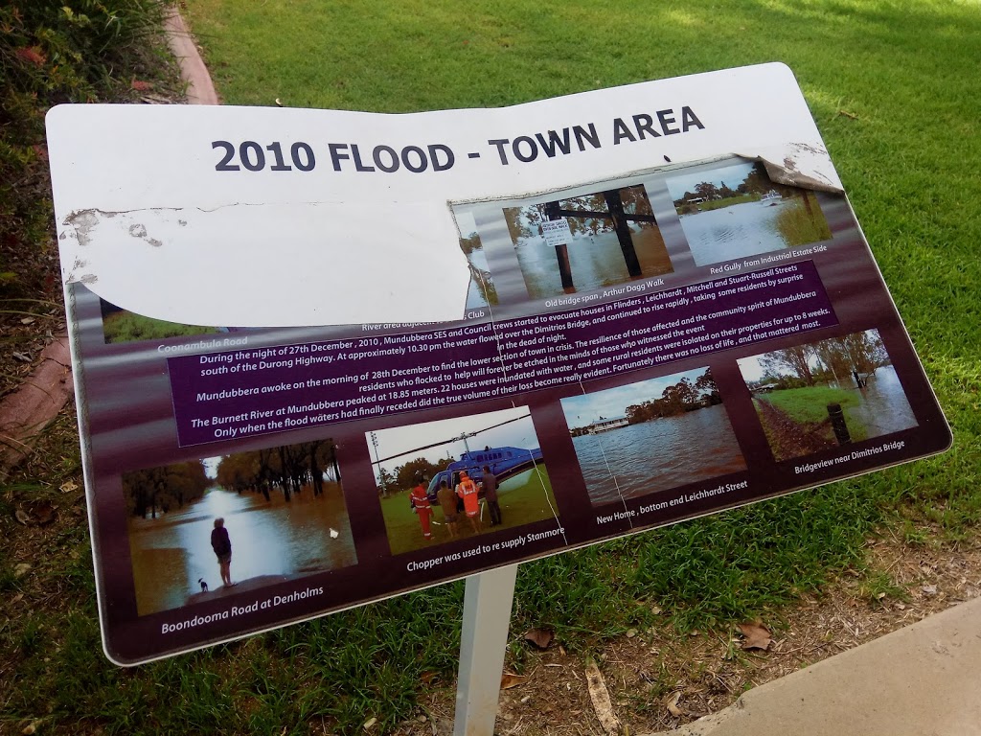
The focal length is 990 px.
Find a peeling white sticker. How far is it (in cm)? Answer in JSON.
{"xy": [365, 188], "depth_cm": 109.2}
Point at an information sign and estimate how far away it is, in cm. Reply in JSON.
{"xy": [453, 339], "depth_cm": 105.6}
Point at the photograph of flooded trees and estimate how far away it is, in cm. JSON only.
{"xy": [235, 523], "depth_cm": 95.4}
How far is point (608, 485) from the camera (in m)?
1.054
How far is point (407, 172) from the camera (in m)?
1.115
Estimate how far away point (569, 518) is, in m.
1.042
